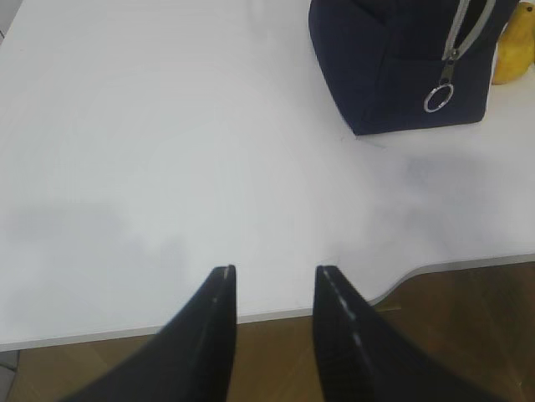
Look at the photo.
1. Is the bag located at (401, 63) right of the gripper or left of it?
That's right.
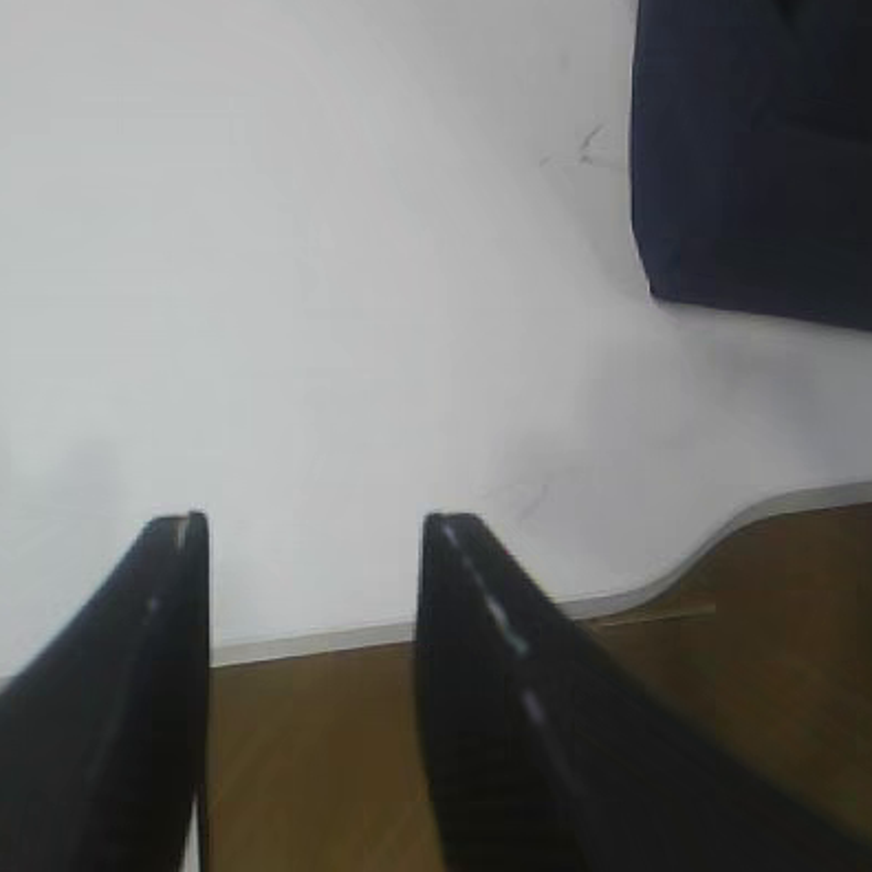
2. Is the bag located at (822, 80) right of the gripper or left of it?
That's right.
